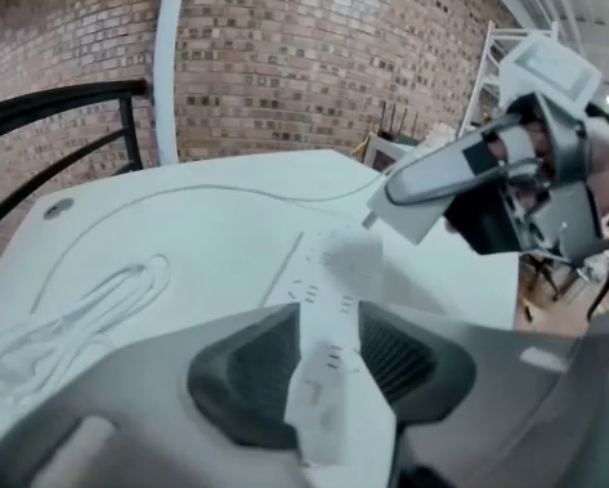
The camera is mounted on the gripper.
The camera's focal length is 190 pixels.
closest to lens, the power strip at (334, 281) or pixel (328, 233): power strip at (334, 281)
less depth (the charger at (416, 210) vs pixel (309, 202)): charger at (416, 210)
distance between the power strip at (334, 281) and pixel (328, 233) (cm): 7.3
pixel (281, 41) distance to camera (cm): 64.6
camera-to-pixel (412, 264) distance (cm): 23.2
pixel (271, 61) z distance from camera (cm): 70.9
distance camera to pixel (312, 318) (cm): 15.5
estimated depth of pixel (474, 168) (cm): 8.9
